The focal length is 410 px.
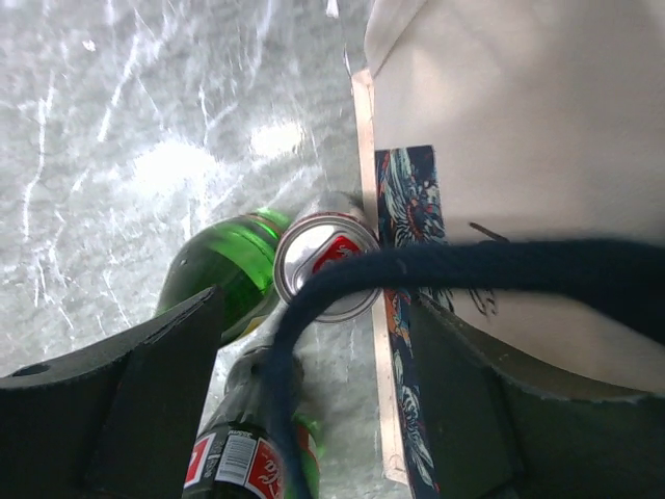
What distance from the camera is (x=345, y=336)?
1.105 ft

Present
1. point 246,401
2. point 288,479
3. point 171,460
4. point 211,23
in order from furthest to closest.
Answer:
1. point 211,23
2. point 246,401
3. point 288,479
4. point 171,460

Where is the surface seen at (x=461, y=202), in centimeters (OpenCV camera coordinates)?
(4.7, -1.8, 14.5)

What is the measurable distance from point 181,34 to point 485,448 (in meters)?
0.317

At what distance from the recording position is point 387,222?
226 millimetres

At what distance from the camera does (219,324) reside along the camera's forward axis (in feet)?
0.486

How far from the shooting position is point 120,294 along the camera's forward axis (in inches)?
13.08

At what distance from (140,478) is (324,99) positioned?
0.266 meters

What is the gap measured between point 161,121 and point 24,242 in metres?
0.152

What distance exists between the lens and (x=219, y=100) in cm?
29.8

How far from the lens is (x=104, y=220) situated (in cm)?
31.9

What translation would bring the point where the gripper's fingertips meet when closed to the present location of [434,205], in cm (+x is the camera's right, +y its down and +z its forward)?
(4.7, -3.6, 1.1)

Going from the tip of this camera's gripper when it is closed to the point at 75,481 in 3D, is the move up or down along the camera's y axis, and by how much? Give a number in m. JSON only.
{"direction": "down", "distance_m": 0.022}

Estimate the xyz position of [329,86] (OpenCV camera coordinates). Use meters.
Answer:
(-0.001, -0.120, 0.294)

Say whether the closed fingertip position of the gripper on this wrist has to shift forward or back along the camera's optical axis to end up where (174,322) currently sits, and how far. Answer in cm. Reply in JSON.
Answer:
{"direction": "back", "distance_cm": 4.2}

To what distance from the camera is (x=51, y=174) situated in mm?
312

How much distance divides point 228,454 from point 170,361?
13.6cm

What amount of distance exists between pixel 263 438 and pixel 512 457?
0.641ft

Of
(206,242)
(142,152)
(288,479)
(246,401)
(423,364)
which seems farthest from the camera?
(142,152)

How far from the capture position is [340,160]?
306 mm

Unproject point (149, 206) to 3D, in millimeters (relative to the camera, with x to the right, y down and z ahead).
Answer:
(-142, -36, 316)

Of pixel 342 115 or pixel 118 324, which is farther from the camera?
pixel 118 324

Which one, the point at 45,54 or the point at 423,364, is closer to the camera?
the point at 423,364

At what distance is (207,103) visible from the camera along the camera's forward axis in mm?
298

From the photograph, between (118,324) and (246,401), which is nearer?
(246,401)

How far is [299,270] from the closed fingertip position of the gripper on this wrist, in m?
0.040

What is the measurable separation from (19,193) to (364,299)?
0.975 ft
